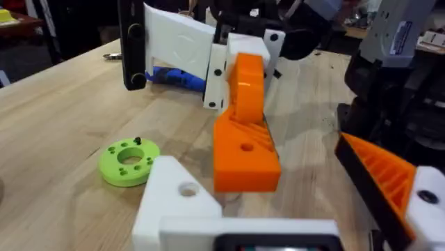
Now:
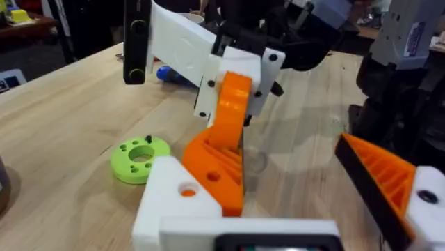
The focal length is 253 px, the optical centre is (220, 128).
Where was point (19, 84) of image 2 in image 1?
[3, 85]
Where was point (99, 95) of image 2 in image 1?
[86, 96]
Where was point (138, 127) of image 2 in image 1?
[127, 128]
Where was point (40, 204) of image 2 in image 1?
[25, 210]
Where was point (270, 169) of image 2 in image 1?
hidden
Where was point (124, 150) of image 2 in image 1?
[112, 152]
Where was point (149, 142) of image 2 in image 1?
[139, 144]
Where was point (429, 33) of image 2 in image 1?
[415, 33]
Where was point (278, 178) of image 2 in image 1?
hidden
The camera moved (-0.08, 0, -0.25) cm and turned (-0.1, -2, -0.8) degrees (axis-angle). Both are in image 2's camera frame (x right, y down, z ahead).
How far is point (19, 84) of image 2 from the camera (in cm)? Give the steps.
Same point in image 1: (3, 85)
Lens distortion: small
Without the rotation = (3, 85) rotated by (0.1, 2, 0.8) degrees = (18, 83)
Shift in x = 18 - 19 = -1 px, too small to triangulate
Estimated depth ~ 131.1 cm
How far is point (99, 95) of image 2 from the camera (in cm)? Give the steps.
Same point in image 1: (86, 96)
Lens distortion: small
Without the rotation = (86, 96) rotated by (0.1, 2, 0.8) degrees = (98, 94)
Shift in x = 98 - 99 = -1 px, too small to triangulate
Estimated depth ~ 55.1 cm
